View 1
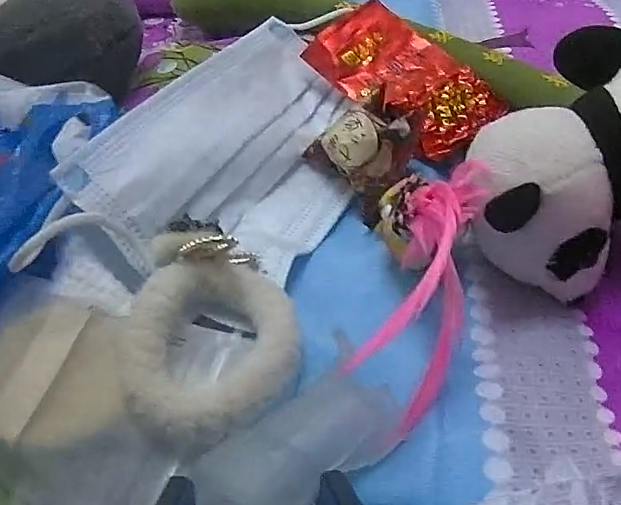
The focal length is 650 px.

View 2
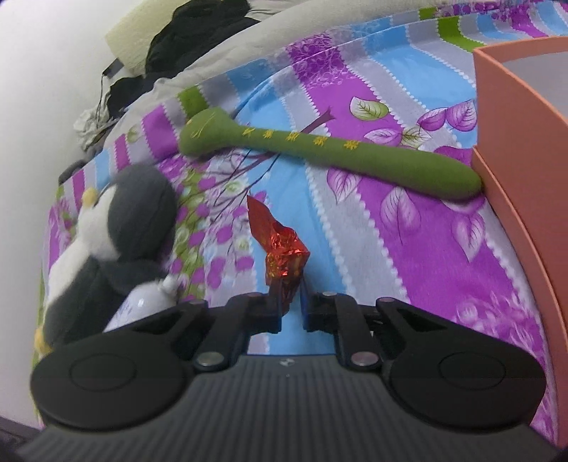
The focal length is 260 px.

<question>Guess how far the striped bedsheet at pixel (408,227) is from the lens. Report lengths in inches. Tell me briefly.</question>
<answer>Close to 7.8 inches.</answer>
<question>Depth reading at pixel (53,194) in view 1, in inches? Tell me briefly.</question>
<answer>It's 8.3 inches away.</answer>
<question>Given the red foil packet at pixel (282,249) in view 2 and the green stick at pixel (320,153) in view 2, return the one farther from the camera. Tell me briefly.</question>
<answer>I think the green stick.</answer>
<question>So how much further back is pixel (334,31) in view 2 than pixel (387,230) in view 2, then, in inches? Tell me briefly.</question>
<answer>By about 5.9 inches.</answer>
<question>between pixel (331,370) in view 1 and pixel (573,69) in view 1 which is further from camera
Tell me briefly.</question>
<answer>Pixel (573,69) in view 1, I'd say.</answer>
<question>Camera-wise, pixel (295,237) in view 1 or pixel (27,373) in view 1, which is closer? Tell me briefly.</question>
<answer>Pixel (27,373) in view 1 is closest.</answer>
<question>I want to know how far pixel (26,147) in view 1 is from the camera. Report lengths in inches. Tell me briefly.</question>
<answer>About 8.9 inches.</answer>
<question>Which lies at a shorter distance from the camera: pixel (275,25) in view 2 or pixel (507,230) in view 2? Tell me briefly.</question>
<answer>That would be pixel (507,230) in view 2.</answer>
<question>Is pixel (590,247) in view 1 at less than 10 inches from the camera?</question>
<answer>Yep.</answer>
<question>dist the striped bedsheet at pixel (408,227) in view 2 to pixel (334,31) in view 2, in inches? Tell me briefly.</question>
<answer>~14.0 inches</answer>
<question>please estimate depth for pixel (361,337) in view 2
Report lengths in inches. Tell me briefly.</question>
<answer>2.6 inches or so.</answer>
